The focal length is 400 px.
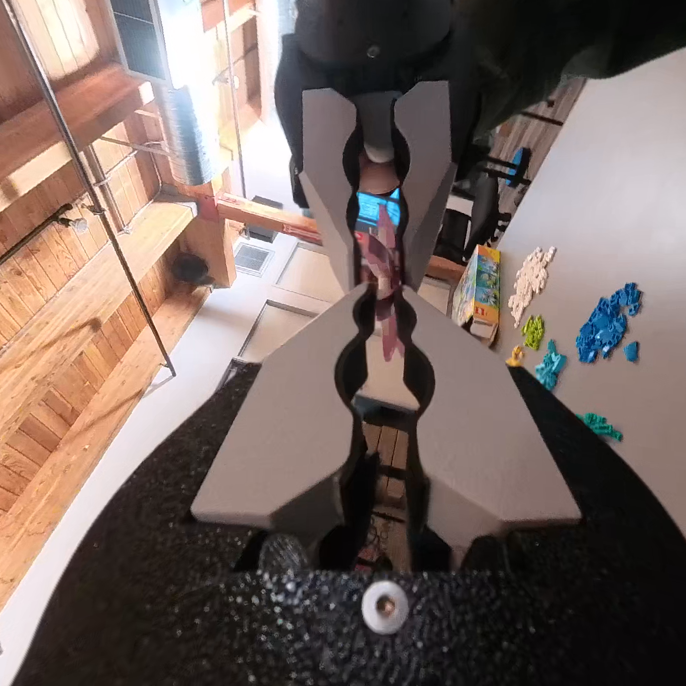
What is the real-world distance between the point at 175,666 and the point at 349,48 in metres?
0.21

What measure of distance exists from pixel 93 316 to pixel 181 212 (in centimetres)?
138.7

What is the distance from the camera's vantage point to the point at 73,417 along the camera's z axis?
407.5 cm

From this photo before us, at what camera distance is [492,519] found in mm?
63

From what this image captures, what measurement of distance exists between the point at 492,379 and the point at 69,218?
372.3 cm

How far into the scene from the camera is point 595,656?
0.04 meters

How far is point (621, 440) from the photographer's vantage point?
0.36m

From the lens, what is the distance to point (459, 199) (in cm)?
383.3

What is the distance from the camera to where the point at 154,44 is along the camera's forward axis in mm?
2440

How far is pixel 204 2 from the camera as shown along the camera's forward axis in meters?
3.97

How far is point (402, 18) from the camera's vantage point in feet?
0.57

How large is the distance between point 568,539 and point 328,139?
172 mm

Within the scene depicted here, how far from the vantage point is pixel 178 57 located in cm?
255.1

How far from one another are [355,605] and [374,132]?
0.682ft

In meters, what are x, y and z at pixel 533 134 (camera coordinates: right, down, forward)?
(1.794, -1.950, 3.503)

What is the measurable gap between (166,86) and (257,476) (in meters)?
3.33

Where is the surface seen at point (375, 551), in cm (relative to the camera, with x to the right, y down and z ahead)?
(32.8, 190.0, 373.1)

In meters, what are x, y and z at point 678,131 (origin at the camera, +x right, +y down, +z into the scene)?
(0.368, -0.231, 0.394)
